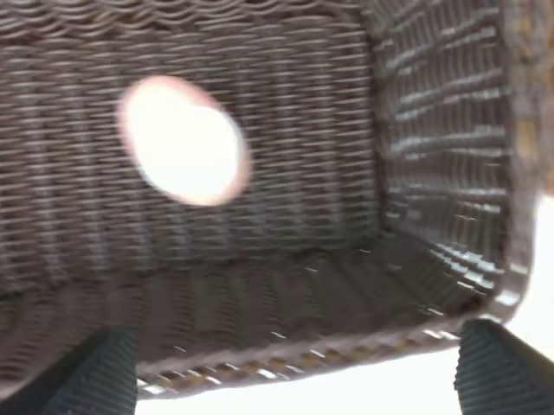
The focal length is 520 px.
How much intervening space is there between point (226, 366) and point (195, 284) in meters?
0.076

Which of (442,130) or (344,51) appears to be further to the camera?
(344,51)

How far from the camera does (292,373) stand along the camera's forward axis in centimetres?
19.3

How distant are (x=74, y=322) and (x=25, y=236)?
6.4cm

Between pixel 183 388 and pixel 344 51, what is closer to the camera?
pixel 183 388

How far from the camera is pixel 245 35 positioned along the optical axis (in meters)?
0.272

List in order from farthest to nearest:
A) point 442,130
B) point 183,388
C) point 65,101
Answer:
point 65,101, point 442,130, point 183,388

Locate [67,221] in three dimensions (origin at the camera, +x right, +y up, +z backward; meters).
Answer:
(-0.107, -0.009, -0.273)

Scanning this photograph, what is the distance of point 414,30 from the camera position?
0.249 m

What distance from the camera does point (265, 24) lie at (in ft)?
0.893

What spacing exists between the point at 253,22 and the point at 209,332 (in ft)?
0.514

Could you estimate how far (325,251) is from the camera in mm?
289

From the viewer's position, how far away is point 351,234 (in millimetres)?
291

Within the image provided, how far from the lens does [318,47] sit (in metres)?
0.280

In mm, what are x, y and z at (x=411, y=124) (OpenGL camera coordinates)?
(68, 40, -265)

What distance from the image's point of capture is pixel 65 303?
255 millimetres

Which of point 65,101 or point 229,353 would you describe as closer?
point 229,353

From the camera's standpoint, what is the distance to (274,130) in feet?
0.924

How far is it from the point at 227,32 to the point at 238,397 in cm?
19.9

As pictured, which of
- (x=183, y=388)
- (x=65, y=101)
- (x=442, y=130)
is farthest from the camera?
(x=65, y=101)

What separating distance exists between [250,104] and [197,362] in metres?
0.140

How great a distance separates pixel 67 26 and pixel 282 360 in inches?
7.40

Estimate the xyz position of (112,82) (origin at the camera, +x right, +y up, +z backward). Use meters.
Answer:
(-0.083, 0.062, -0.269)
